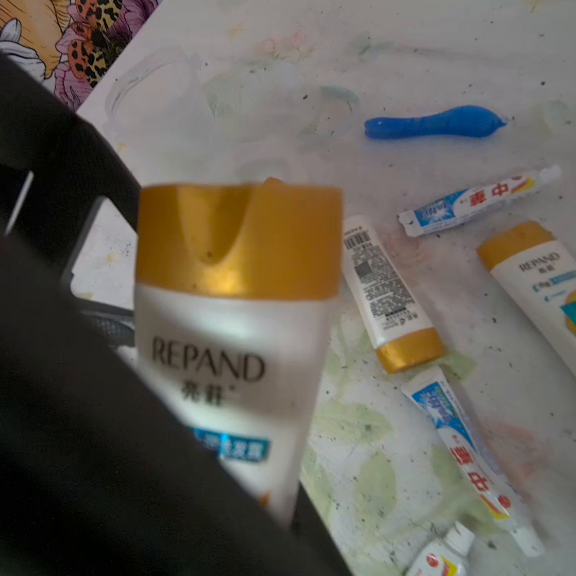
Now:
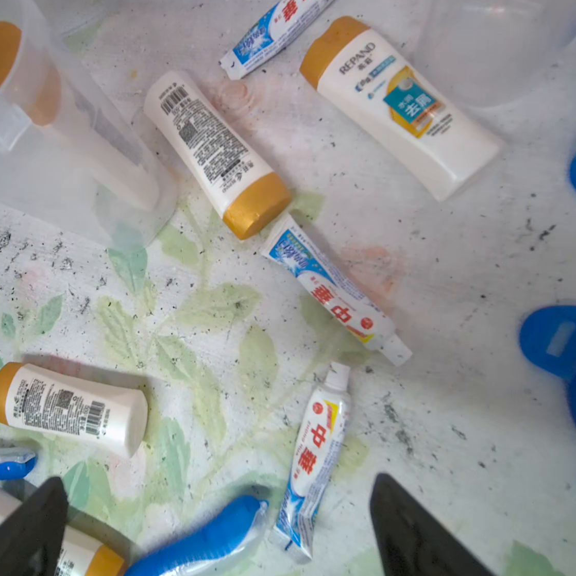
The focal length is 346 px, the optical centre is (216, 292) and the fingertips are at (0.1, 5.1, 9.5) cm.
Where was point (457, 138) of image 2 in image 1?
out of view
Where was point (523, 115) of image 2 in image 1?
out of view
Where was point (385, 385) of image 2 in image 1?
[507, 568]
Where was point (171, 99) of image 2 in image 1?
[355, 239]
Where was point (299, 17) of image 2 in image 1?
[484, 206]
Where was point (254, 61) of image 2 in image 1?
[432, 227]
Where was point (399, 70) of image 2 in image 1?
out of view
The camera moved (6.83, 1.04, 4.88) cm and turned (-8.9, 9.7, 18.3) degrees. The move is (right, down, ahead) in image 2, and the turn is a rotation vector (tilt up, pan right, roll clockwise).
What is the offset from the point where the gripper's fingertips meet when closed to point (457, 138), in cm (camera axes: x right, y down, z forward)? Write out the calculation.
Same point in image 1: out of view, so can't triangulate
Depth by eye ≈ 17.4 cm
Right of the camera ≈ 12.2 cm
Down from the camera ≈ -7.2 cm
From the fingertips = (right, down, depth) − fingertips = (12.2, -7.2, 17.4) − (0.1, 5.1, 9.5) = (12.1, -12.3, 7.9) cm
If I closed now, would that point be between the fingertips? no
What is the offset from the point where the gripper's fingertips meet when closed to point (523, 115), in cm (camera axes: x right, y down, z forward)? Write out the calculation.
Same point in image 1: out of view, so can't triangulate
Depth by eye ≈ 19.1 cm
Right of the camera ≈ 17.0 cm
Down from the camera ≈ -9.1 cm
From the fingertips = (right, down, depth) − fingertips = (17.0, -9.1, 19.1) − (0.1, 5.1, 9.5) = (16.9, -14.2, 9.6) cm
If I closed now, would that point be between the fingertips? no
